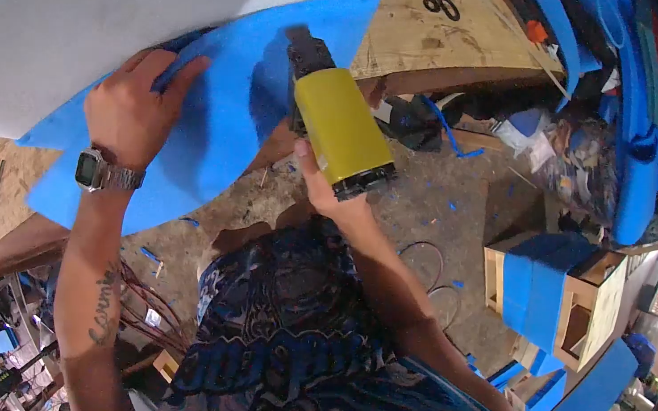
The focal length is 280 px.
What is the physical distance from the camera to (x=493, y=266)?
1.379 metres

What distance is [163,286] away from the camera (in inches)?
45.91

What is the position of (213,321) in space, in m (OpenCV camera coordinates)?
(-0.132, 0.134, 0.278)

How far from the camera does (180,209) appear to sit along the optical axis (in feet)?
1.116

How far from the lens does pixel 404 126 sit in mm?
1287

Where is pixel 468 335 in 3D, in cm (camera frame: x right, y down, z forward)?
(95.9, 83.0, 151.1)

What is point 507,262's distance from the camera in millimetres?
1232

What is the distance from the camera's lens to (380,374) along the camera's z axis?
0.734ft

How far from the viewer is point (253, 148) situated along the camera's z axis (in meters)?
0.350

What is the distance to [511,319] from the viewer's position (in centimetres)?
123.3

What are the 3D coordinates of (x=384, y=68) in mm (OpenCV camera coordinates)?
(96, -225, 403)

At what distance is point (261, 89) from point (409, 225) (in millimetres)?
1186

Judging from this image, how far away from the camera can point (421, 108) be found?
125.6 centimetres
